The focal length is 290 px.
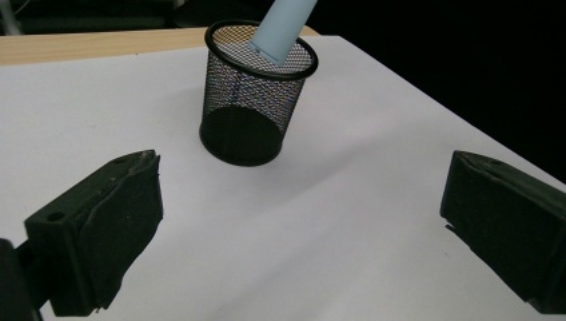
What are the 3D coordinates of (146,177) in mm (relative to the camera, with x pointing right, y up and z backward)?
(-36, -4, -76)

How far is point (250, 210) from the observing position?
0.238 m

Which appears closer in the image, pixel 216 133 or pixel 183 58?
pixel 216 133

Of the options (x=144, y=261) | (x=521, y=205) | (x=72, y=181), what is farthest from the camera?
(x=72, y=181)

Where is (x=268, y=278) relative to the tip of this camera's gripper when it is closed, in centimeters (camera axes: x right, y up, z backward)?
(-2.0, -8.1, -9.2)

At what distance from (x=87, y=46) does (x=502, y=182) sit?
0.447 meters

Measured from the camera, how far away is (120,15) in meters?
1.705

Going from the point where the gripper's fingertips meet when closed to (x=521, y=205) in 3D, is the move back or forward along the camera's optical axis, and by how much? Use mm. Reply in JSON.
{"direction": "back", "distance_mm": 45}

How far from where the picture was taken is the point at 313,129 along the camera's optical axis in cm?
33.8

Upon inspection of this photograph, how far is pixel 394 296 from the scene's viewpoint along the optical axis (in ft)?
0.723

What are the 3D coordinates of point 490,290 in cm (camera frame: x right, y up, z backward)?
(18.0, -11.3, -24.9)

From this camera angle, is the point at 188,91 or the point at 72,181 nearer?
the point at 72,181

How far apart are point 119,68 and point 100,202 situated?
31.4 centimetres

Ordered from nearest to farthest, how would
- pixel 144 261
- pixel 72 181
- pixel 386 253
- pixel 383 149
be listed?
pixel 144 261
pixel 72 181
pixel 386 253
pixel 383 149

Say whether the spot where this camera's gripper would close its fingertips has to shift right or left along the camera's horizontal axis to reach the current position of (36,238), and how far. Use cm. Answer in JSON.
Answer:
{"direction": "left", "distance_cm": 5.5}

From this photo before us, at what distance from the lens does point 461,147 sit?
405mm

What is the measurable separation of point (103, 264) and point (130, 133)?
227 millimetres

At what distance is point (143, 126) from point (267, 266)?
0.172 m

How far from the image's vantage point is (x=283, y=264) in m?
0.214

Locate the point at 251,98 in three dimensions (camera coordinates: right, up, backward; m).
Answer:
(-0.023, 0.046, -0.216)

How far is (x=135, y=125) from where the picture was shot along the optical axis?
268 millimetres

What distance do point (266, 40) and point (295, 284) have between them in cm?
17.3

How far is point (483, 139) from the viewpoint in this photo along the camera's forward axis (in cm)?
44.1

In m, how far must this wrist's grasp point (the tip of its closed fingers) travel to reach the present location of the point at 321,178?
0.178

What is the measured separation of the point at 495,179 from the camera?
0.074 metres

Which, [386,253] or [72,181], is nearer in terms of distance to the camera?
[72,181]

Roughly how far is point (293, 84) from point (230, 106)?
51 mm
